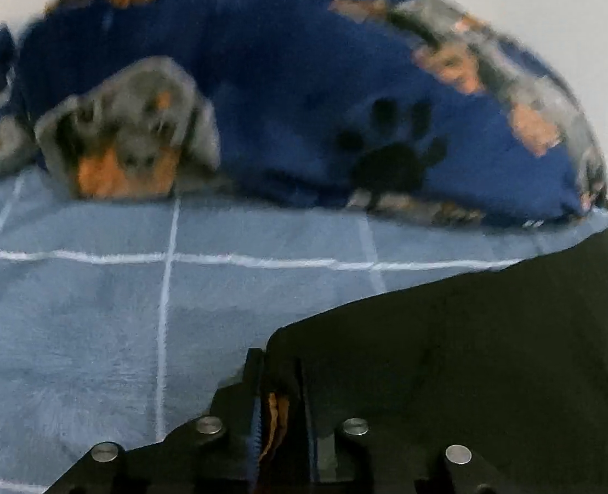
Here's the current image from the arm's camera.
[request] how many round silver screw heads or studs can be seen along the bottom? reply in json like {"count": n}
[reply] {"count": 4}
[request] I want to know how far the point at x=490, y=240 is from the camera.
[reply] Looks like 27.2 cm.
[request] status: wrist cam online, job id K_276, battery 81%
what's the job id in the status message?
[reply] the job id is K_276.
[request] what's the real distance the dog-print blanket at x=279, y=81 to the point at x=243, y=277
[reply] Estimated: 11.4 cm.
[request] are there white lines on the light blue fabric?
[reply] yes, there are
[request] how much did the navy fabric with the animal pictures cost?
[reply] can't tell from the photo
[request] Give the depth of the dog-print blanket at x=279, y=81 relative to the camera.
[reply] Maybe 18.0 cm.
